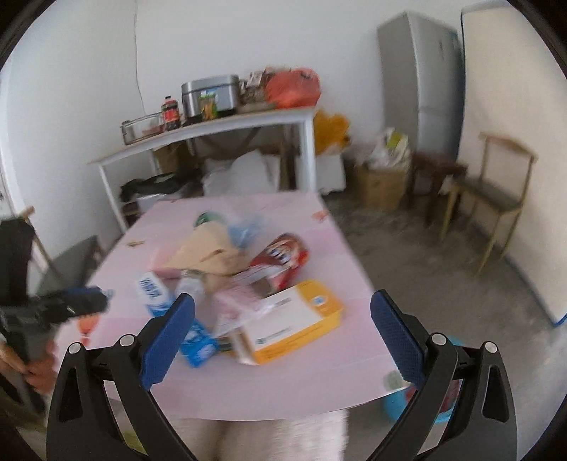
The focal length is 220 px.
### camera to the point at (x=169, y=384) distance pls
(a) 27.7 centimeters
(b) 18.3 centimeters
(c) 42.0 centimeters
(b) 18.3 centimeters

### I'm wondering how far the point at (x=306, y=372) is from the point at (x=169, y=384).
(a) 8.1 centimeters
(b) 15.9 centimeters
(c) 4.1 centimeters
(b) 15.9 centimeters

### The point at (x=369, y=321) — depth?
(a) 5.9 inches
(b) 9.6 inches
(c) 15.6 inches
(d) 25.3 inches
(b) 9.6 inches

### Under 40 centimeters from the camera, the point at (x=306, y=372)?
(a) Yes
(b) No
(a) Yes

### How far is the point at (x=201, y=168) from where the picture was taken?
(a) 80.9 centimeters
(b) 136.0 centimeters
(b) 136.0 centimeters

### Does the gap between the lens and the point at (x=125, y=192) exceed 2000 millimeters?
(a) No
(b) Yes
(a) No

